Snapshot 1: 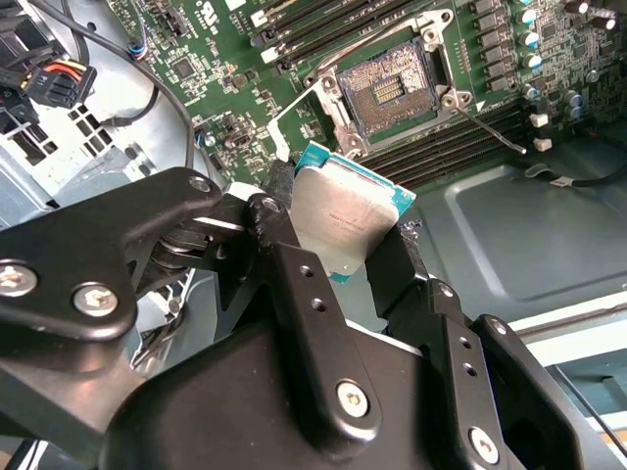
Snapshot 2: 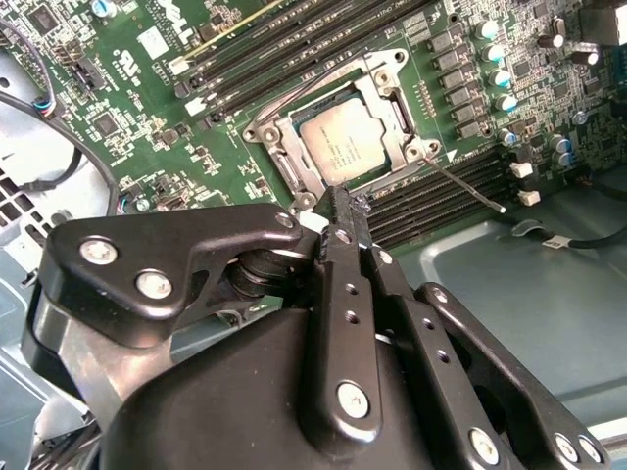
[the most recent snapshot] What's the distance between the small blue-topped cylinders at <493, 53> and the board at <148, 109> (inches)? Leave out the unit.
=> 7.6
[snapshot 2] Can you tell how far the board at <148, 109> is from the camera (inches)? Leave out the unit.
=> 8.8
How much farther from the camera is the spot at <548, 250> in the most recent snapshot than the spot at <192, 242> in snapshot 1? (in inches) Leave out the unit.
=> 4.3
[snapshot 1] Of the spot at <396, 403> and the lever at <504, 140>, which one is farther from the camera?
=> lever at <504, 140>
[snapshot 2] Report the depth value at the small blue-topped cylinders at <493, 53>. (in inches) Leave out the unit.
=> 7.9
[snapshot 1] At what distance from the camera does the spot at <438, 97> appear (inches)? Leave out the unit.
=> 10.6
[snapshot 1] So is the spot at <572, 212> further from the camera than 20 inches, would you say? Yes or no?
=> No
